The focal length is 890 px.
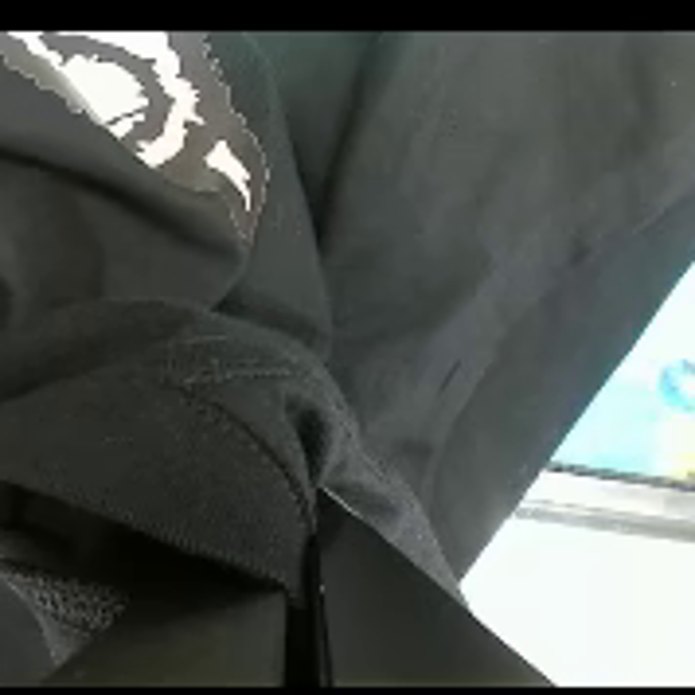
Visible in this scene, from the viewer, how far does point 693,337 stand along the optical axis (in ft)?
1.136

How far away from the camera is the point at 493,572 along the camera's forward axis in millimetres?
378

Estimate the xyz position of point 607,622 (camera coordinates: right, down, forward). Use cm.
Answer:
(11.2, 11.9, 38.7)

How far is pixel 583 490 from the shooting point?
1.207 ft

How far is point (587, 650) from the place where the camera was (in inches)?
15.38

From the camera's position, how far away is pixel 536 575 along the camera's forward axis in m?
0.379

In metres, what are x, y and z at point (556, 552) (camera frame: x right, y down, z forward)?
(0.087, 0.086, 0.376)

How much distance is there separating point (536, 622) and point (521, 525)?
49 mm

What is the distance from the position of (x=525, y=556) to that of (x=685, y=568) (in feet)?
0.220

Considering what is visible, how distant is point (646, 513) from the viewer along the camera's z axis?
372 millimetres

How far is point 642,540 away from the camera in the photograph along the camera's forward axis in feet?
1.233

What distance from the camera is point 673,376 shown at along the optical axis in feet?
1.154

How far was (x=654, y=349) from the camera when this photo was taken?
347 millimetres

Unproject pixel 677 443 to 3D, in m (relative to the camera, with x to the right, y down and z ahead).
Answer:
(0.130, 0.038, 0.362)

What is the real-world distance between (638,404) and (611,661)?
121mm
